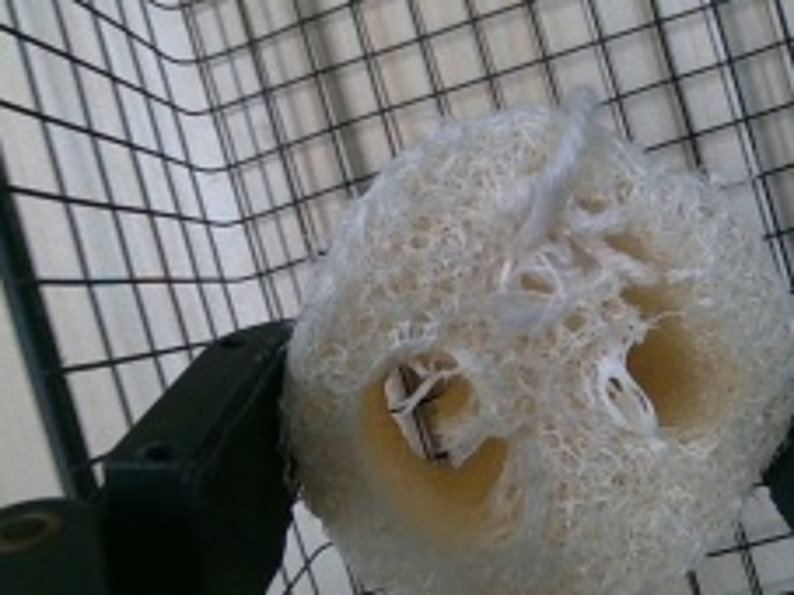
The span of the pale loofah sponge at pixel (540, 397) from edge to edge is 0.049 m.
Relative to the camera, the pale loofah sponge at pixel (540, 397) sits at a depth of 0.072 m.
